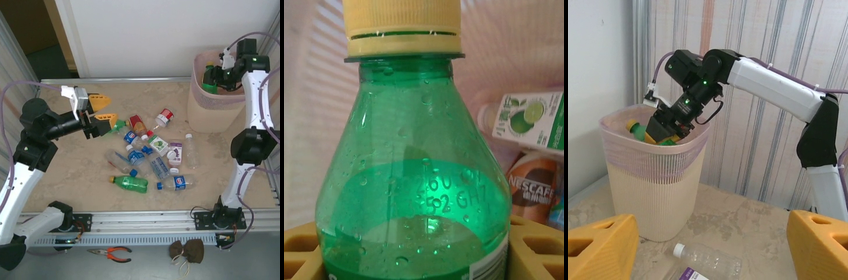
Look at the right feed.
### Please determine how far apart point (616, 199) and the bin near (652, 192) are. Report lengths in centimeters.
13.4 cm

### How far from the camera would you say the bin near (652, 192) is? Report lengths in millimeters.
518 mm

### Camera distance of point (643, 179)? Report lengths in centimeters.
50.5 cm

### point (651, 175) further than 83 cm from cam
no

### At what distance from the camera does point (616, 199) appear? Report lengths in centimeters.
58.6 cm

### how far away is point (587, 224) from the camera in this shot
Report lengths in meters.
0.639 m

